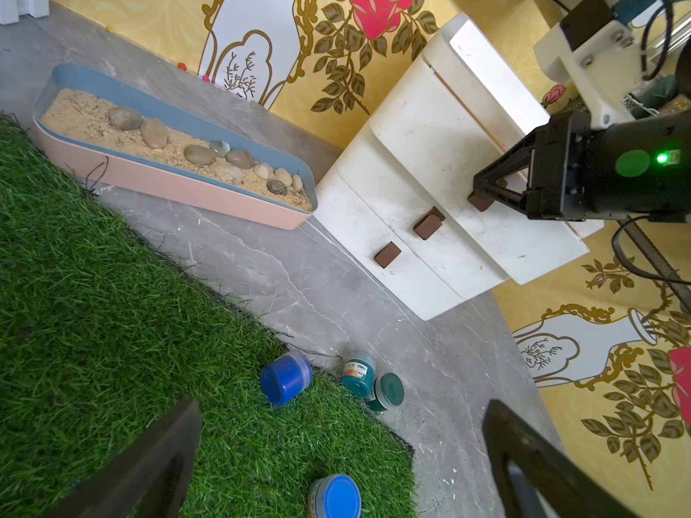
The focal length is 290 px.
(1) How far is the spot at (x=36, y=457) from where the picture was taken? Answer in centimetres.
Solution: Approximately 15.7 cm.
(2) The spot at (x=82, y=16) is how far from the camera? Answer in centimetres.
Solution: I'd estimate 35.0 cm.
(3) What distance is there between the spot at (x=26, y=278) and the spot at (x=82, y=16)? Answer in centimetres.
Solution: Roughly 36.6 cm.
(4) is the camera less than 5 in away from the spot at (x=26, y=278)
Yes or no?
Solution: no
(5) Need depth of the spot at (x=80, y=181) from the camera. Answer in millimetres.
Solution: About 240 mm from the camera.
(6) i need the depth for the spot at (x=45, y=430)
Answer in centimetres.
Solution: Estimated at 16.3 cm.
